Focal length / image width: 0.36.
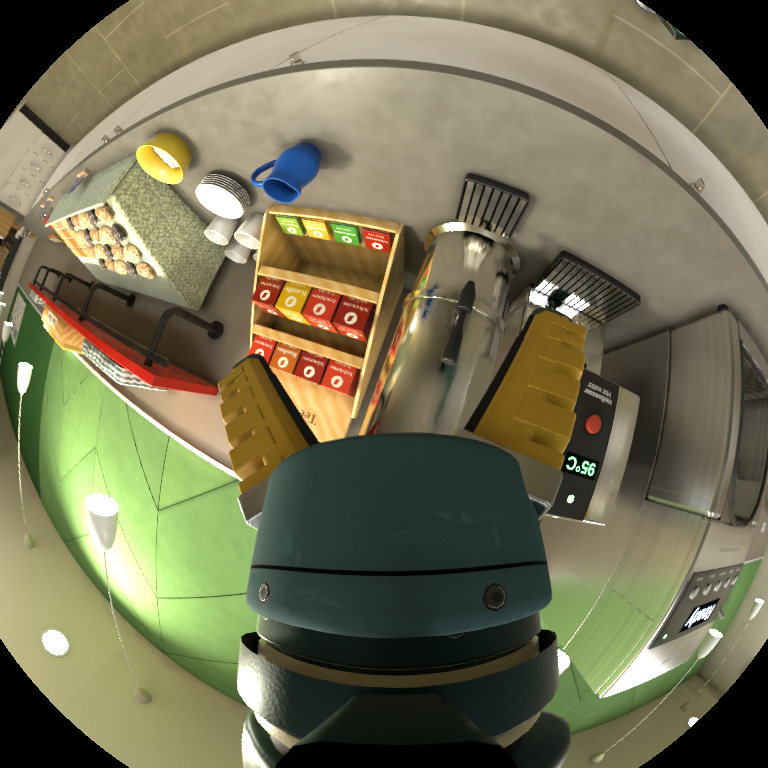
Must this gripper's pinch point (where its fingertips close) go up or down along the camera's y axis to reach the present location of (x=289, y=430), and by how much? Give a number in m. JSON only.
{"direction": "down", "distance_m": 0.026}

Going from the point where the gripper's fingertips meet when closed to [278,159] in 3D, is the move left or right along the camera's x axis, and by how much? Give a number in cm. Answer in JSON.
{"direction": "left", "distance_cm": 16.9}

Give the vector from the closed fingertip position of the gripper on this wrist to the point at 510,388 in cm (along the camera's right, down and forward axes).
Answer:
(2.9, 1.3, -4.7)

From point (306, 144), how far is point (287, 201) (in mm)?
105

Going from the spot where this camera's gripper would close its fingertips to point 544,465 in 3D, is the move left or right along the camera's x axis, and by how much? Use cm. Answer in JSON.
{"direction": "right", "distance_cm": 2.9}

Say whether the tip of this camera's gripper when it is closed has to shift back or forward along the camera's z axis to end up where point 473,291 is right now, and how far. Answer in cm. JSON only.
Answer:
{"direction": "forward", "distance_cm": 22.3}

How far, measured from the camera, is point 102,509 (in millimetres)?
426

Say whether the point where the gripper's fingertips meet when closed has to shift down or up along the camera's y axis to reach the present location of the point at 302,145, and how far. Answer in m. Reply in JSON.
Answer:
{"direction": "up", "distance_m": 0.364}

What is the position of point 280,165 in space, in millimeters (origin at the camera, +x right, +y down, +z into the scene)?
(-156, -330, 308)

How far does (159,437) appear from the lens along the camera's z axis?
0.788 m

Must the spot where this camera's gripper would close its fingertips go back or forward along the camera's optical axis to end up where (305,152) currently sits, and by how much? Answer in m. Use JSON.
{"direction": "forward", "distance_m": 0.193}

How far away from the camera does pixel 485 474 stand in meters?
0.043

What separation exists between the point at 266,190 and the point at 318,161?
0.095 metres

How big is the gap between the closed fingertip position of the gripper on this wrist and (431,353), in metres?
0.283

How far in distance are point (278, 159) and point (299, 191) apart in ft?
0.252

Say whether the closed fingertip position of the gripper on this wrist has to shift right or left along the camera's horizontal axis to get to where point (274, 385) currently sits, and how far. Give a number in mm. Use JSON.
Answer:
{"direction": "left", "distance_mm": 45}

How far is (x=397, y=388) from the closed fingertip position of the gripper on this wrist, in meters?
0.286

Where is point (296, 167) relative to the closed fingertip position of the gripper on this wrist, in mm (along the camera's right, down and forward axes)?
(-137, -313, 196)

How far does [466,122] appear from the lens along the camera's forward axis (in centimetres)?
22.3

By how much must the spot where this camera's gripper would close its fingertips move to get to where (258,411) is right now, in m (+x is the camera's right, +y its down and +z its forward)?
(-0.046, 0.021, -0.033)
